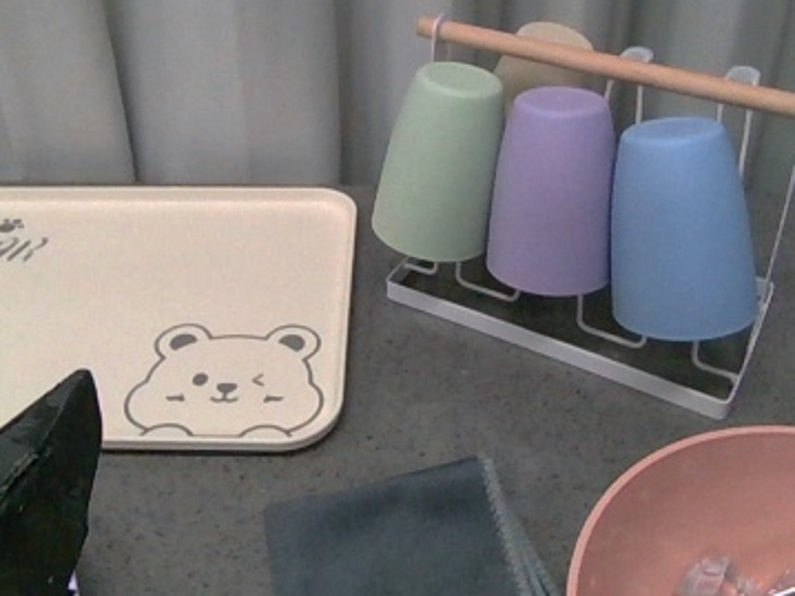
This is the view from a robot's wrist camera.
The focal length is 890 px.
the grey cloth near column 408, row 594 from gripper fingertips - 33.8 cm.
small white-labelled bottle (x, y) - Not in the image.
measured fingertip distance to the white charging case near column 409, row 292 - Not visible.
